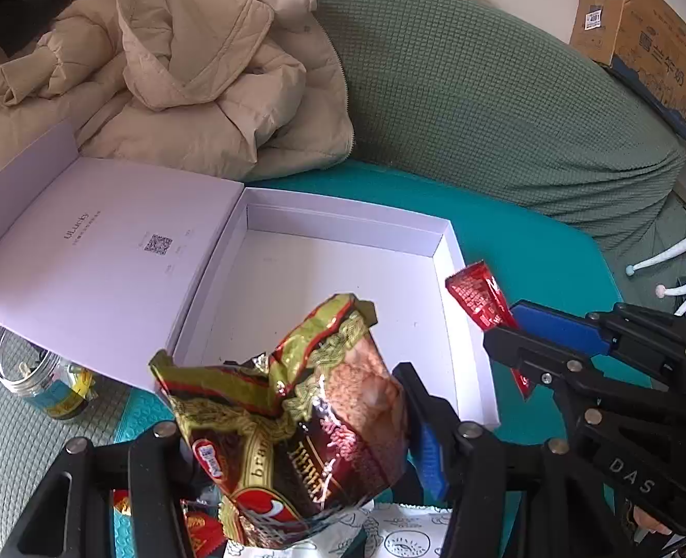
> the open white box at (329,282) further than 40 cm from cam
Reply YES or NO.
NO
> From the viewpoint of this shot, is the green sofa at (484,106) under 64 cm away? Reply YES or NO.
YES
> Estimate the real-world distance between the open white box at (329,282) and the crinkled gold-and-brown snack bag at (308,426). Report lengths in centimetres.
24.2
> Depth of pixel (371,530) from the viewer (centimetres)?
15.8
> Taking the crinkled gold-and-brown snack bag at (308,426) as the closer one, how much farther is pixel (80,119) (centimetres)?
16.4
